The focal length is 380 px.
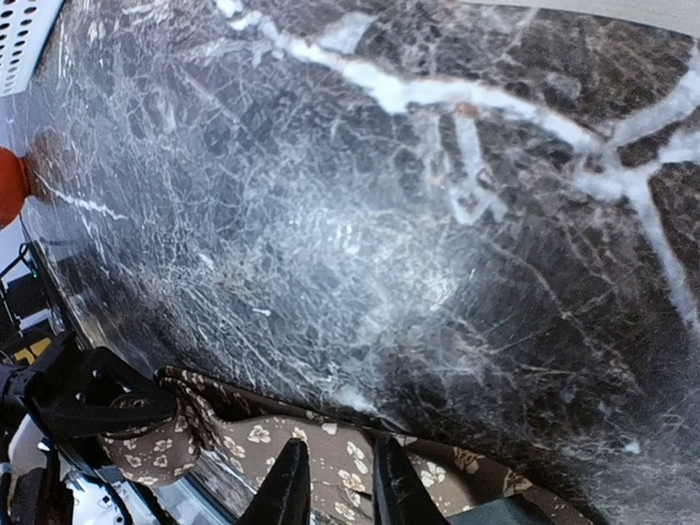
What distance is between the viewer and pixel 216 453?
21.2cm

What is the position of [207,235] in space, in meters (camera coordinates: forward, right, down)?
(0.123, -0.045, -0.009)

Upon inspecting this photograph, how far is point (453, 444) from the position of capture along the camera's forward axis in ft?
0.295

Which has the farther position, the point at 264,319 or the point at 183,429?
the point at 183,429

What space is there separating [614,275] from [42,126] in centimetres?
38.0

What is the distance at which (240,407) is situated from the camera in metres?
0.156

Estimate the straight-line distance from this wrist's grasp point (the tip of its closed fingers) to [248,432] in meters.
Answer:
0.072

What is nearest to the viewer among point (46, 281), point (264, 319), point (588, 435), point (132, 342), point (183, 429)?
point (588, 435)

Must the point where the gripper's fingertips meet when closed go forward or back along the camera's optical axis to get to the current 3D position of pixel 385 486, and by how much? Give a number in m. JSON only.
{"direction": "back", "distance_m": 0.023}

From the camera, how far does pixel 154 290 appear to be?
170 mm

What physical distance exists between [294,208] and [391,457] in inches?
2.57

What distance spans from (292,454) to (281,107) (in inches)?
3.27

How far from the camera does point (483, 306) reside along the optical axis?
0.236 ft

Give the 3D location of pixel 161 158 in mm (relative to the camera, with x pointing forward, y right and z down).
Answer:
(125, -67, -39)

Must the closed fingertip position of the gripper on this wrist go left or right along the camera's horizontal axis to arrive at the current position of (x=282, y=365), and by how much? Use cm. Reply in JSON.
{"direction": "left", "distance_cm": 2.0}

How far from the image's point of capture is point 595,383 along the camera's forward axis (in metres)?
0.061

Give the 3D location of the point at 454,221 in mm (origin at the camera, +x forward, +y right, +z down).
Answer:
(70, 22, -8)

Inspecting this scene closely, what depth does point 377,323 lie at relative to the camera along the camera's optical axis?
90mm

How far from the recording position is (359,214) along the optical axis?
0.082 metres

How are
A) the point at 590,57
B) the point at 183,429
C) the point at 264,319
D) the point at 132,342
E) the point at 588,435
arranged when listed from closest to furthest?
the point at 590,57 → the point at 588,435 → the point at 264,319 → the point at 183,429 → the point at 132,342

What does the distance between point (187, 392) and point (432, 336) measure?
0.152 meters

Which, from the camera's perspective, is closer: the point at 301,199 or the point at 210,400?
the point at 301,199

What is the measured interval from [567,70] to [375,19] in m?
0.037

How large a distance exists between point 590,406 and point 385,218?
0.200ft

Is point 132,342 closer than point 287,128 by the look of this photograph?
No

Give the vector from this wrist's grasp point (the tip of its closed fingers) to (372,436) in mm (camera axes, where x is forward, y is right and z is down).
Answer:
(12, 10, 1)

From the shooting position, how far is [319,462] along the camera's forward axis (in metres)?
0.121
